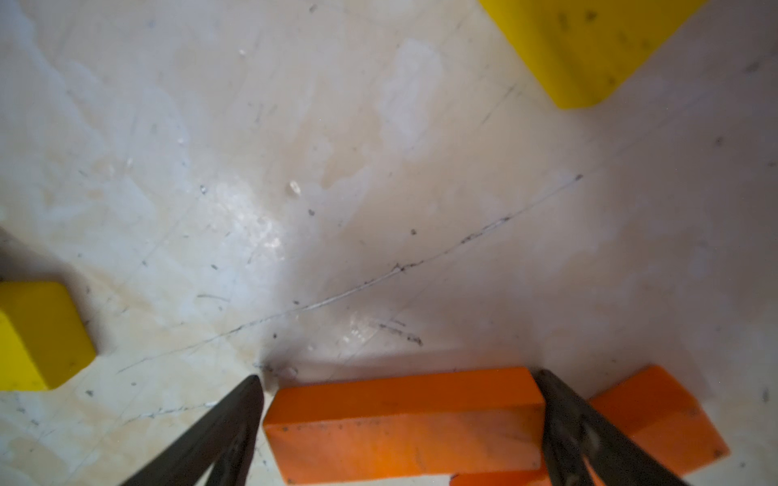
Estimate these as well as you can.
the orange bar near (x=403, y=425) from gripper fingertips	1.2 cm
